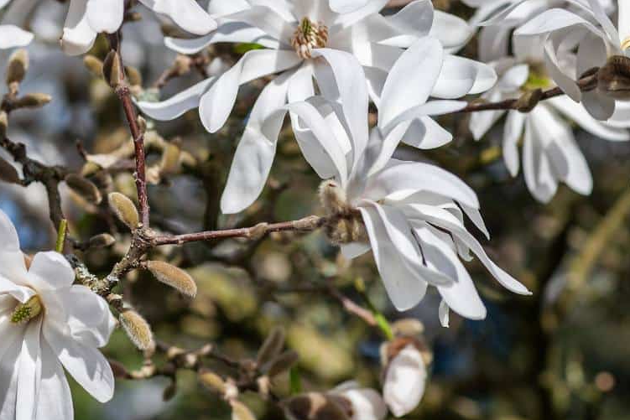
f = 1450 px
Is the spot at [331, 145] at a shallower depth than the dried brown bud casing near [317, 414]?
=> Yes
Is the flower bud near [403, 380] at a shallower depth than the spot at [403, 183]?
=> No
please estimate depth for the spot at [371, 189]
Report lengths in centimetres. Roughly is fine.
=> 38 cm
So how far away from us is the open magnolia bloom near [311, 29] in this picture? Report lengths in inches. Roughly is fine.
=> 17 in
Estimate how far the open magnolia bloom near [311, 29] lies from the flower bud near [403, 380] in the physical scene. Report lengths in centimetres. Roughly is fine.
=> 12 cm
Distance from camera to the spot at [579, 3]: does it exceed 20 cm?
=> Yes
